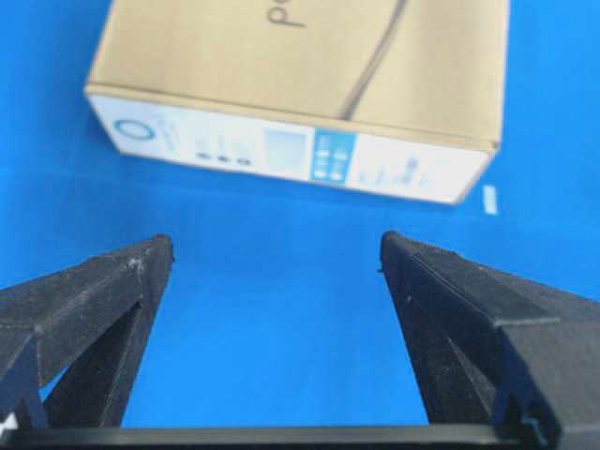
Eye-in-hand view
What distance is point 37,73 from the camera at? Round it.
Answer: about 38 centimeters
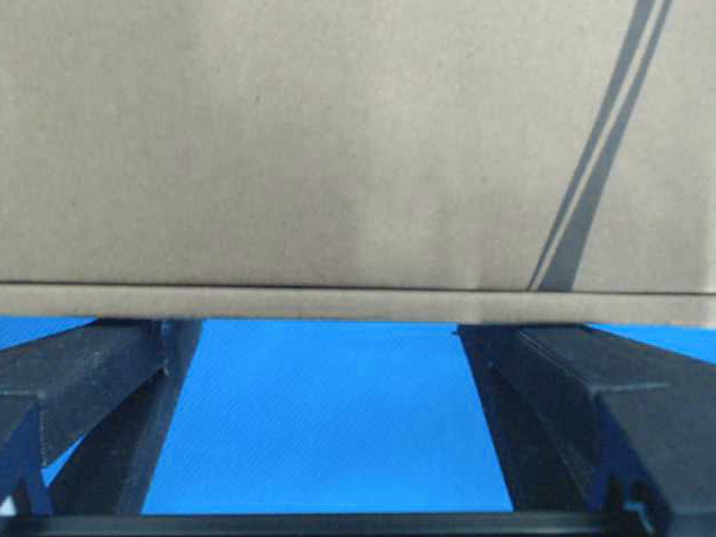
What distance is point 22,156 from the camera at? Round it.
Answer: about 11 centimeters
